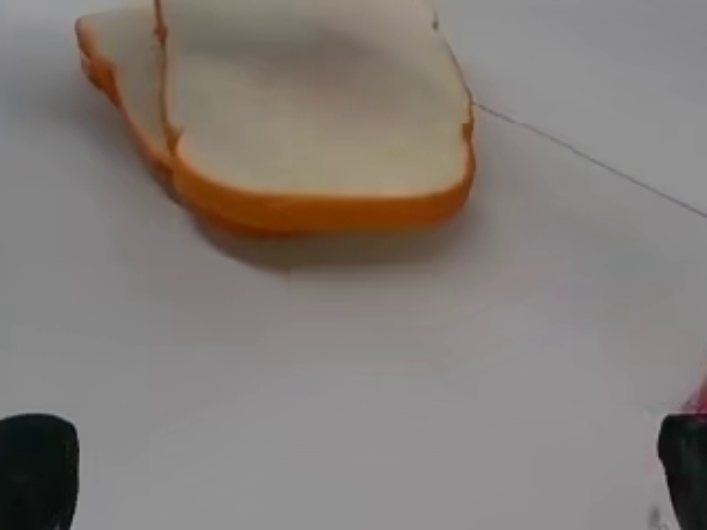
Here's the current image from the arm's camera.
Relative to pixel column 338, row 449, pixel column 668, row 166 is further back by 11.1 cm.
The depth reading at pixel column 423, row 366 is 26.5 cm.
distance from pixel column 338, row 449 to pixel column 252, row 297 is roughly 6.5 cm
